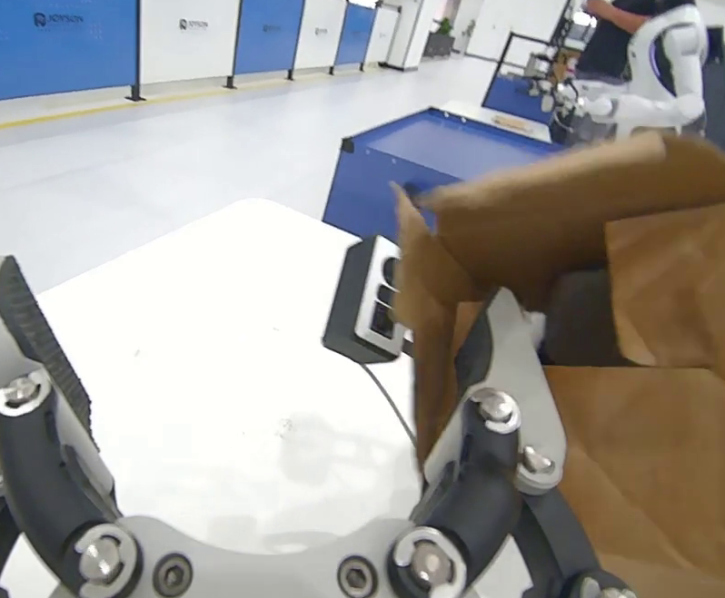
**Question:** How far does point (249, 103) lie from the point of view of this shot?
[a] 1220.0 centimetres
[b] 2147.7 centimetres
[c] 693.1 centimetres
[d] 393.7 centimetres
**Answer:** d

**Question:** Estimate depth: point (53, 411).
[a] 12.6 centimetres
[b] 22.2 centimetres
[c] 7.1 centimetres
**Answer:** c

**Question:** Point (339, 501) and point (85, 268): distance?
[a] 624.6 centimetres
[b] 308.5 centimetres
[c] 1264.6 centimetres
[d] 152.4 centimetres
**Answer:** d

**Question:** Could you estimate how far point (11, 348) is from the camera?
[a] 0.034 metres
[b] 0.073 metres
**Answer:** b

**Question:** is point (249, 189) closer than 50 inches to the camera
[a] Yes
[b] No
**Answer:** b

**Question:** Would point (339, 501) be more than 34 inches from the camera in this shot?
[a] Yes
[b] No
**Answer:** b

